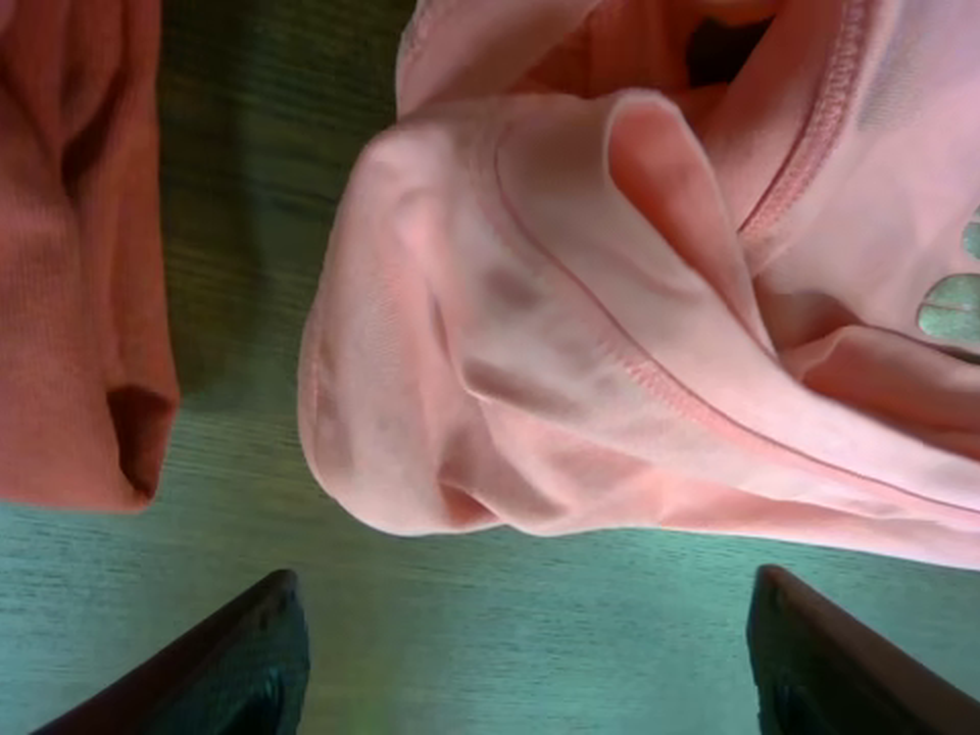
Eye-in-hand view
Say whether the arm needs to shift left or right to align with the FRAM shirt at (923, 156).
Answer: right
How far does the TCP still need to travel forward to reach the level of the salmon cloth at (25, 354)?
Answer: roughly 3.3 cm
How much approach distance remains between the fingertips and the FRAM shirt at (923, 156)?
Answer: roughly 7.4 cm
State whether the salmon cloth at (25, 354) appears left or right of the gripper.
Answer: left
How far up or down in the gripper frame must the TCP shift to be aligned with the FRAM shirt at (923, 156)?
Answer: 5.1 cm up
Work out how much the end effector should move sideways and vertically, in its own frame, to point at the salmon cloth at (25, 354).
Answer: 8.7 cm left, then 2.4 cm up
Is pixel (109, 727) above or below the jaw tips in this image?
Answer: below
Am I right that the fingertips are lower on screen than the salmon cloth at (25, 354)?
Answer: yes
